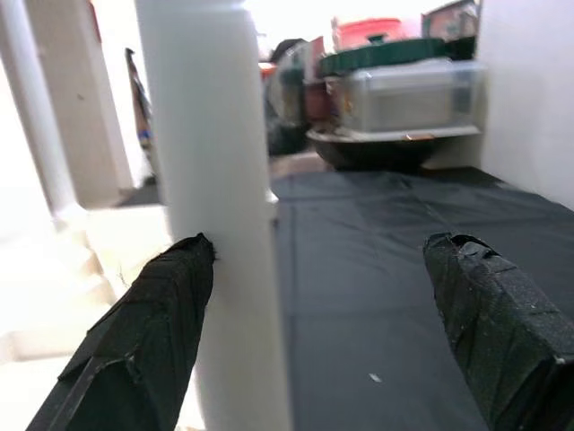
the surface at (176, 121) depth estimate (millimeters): 96
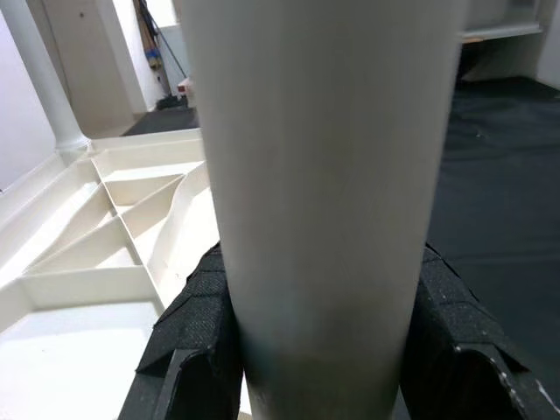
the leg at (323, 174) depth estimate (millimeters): 52
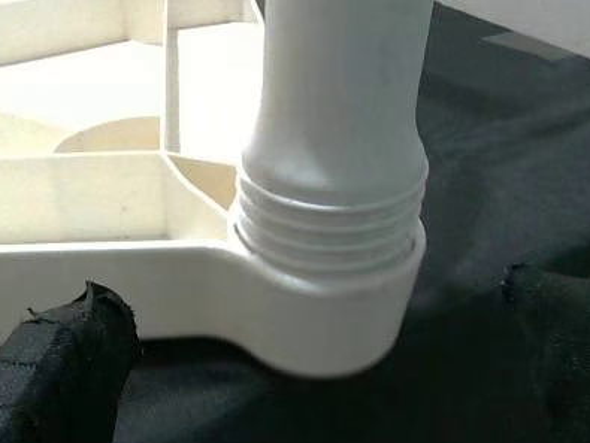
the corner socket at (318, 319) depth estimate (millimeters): 159
